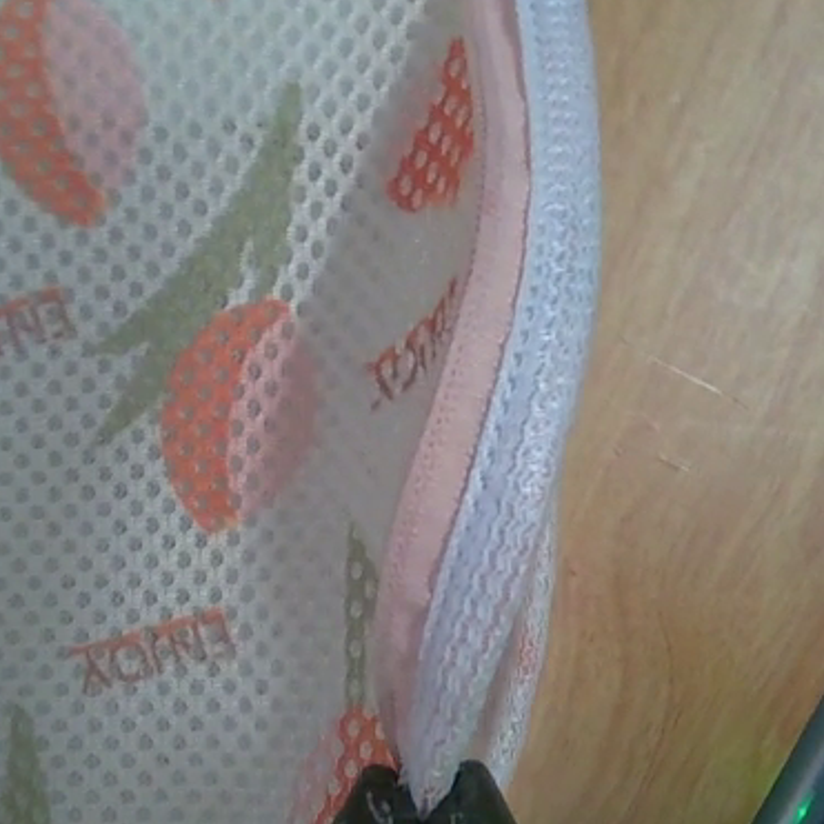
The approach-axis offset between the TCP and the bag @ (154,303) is 0.044 metres.
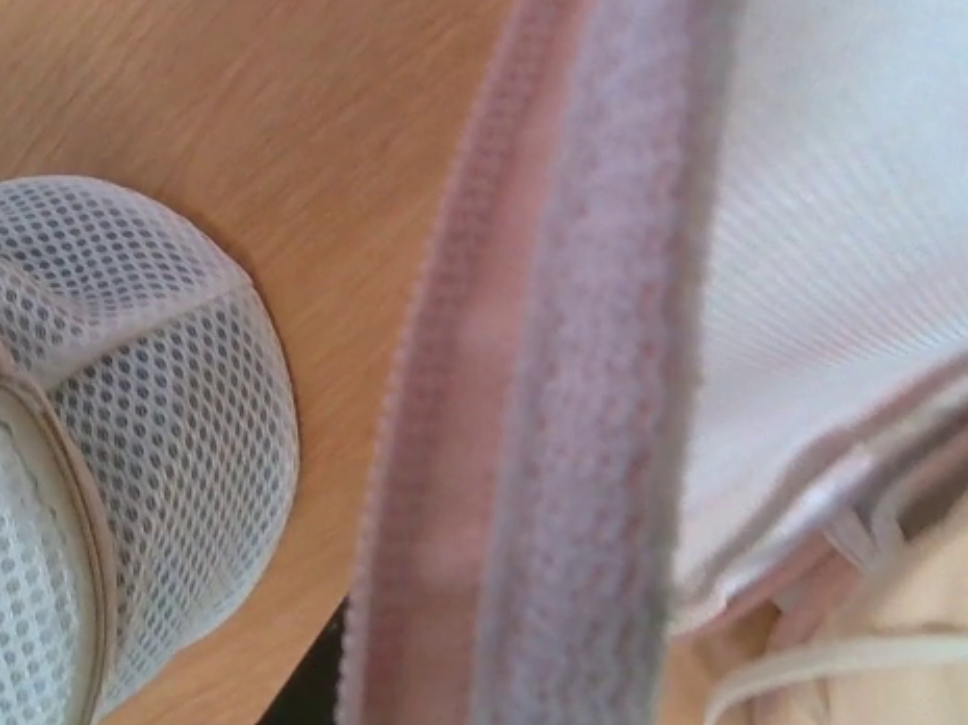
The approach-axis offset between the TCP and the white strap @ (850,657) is 0.045 metres.
